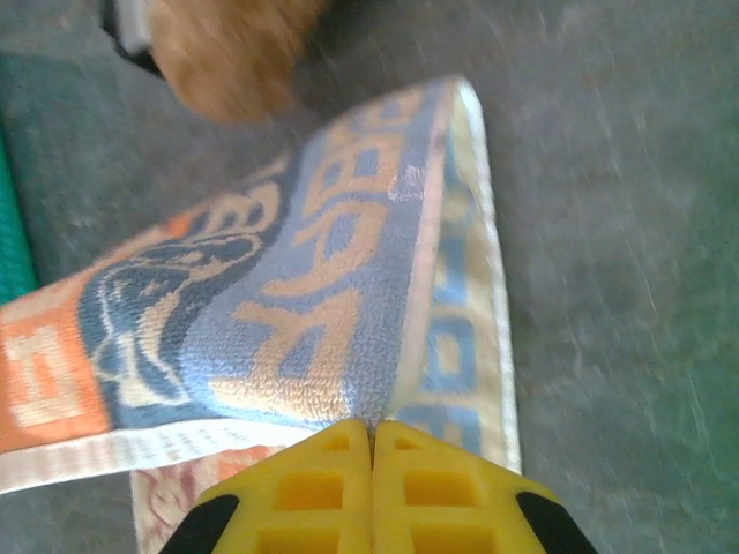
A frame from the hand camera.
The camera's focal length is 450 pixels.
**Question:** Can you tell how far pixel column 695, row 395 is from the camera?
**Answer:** 17.4 cm

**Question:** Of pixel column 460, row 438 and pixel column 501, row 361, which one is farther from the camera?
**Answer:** pixel column 501, row 361

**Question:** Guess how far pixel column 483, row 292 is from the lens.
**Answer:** 17.7 cm

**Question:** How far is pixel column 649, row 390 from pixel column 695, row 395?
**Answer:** 1.6 cm

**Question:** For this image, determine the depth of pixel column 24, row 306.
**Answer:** 17.1 cm

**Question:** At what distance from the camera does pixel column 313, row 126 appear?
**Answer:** 25.2 cm

